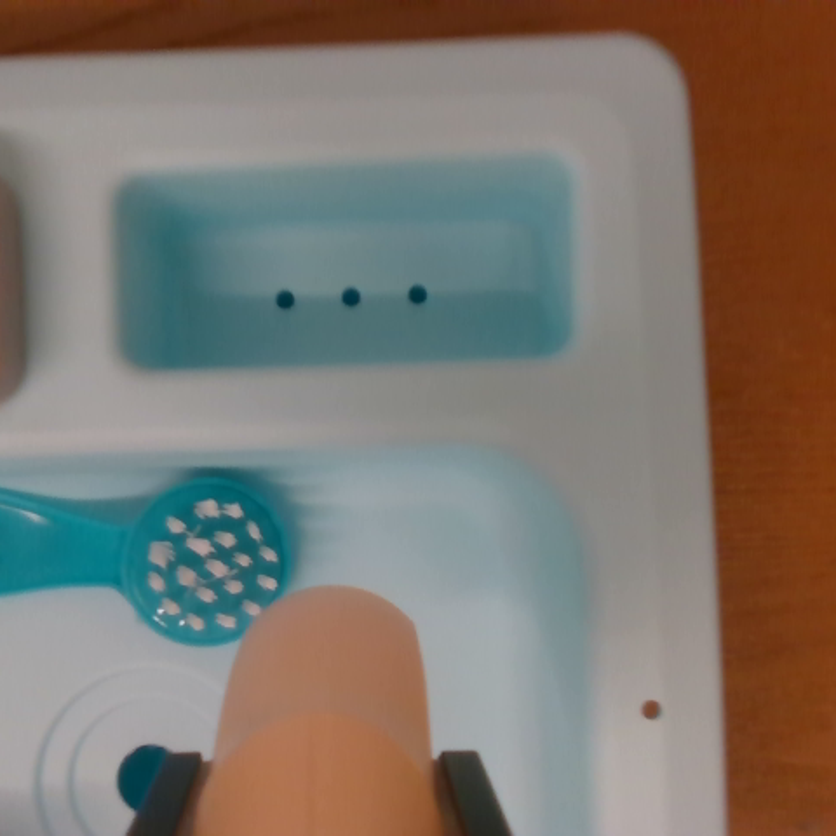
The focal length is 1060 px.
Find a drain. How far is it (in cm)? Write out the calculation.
Location: (136, 768)
Edge pixels: (123, 800), (150, 743)
Size in the image = √((150 - 123)² + (800 - 743)²) = 63 px
Actual size ≈ 1.6 cm
Distance = focal length × actual size / size in the image = 1060 × 1.6 / 63 = 26.9 cm
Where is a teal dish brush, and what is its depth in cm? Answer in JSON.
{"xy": [108, 558], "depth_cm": 26.5}
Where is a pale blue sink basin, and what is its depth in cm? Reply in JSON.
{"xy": [509, 575], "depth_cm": 26.8}
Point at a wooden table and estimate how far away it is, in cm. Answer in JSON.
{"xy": [798, 349], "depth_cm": 30.3}
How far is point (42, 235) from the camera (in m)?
0.21
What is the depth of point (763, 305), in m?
0.30
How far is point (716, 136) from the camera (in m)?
0.30
